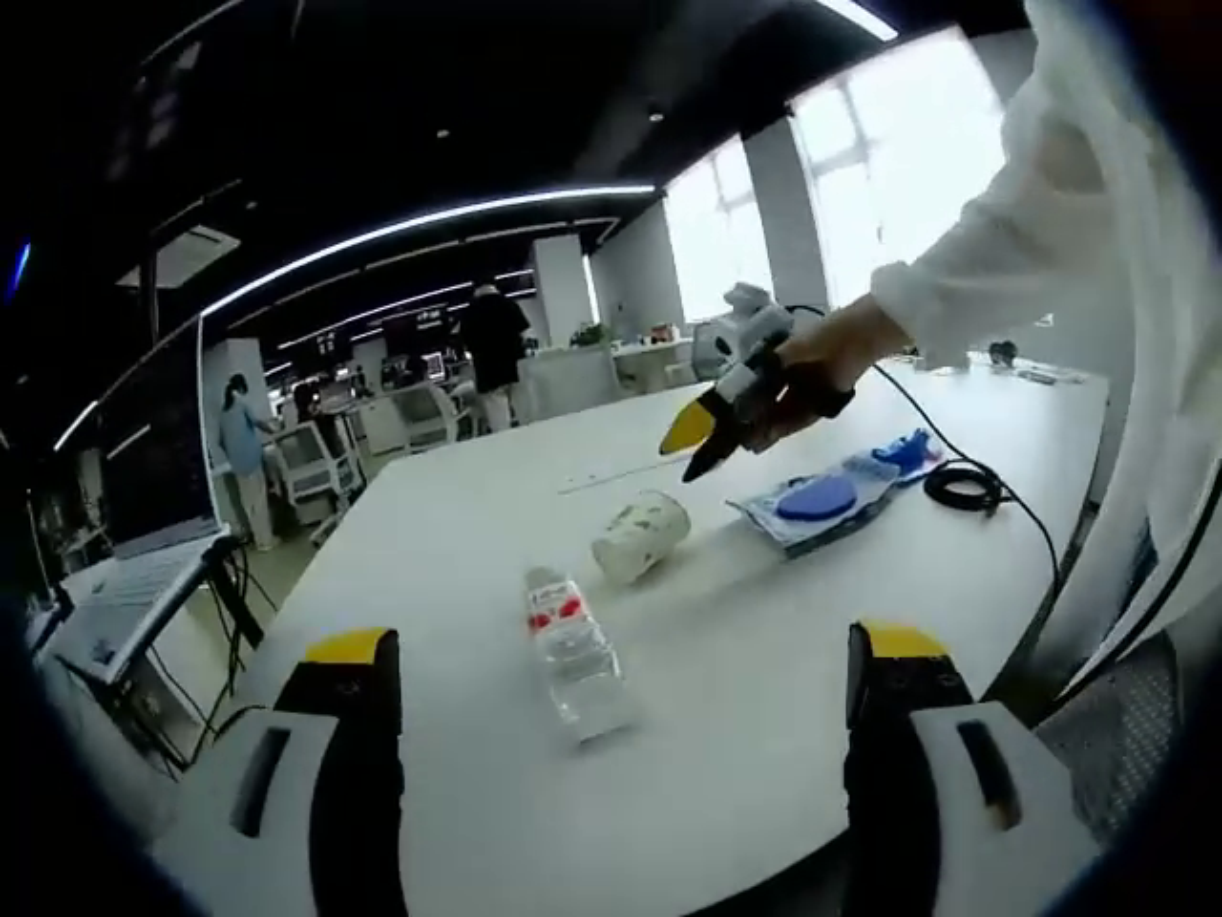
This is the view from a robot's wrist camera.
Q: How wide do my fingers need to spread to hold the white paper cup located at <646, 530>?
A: about 6.0 centimeters
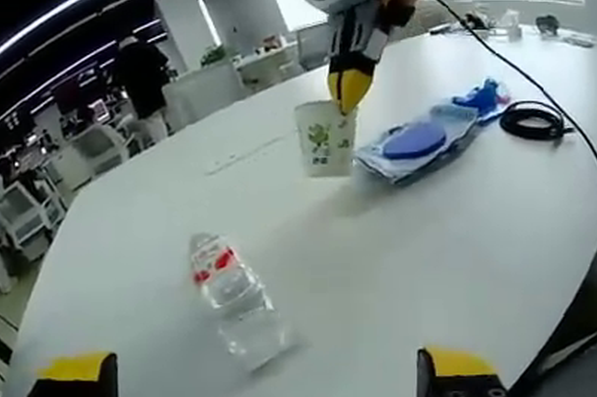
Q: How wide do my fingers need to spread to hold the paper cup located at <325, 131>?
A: about 5.8 centimeters
